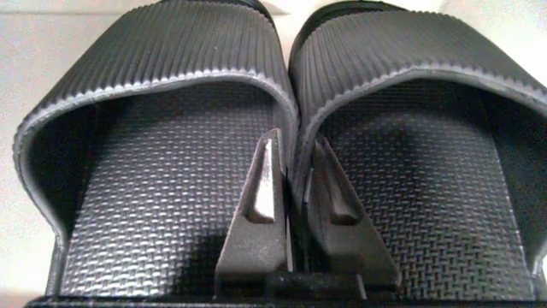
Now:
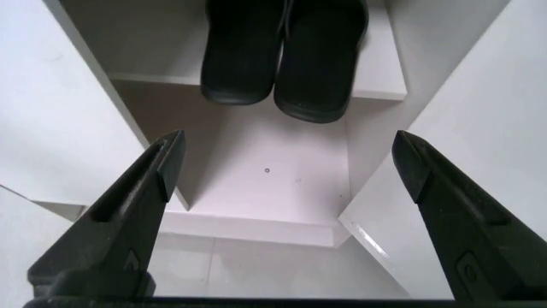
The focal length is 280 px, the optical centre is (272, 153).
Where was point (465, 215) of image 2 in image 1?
on the gripper
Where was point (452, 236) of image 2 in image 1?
on the gripper
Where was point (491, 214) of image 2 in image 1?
on the gripper
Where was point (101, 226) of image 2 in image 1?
on the gripper
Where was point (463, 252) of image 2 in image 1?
on the gripper
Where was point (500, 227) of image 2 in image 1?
on the gripper
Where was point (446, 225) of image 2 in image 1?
on the gripper
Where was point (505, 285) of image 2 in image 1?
on the gripper
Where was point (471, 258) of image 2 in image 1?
on the gripper
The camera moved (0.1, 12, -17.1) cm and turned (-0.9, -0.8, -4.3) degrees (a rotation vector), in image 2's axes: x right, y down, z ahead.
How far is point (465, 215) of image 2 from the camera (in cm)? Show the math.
Same point in image 1: it moves with the camera, so can't triangulate
Depth by eye ≈ 8.0 cm
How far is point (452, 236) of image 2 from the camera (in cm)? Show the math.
Same point in image 1: it moves with the camera, so can't triangulate
Depth by eye ≈ 8.6 cm
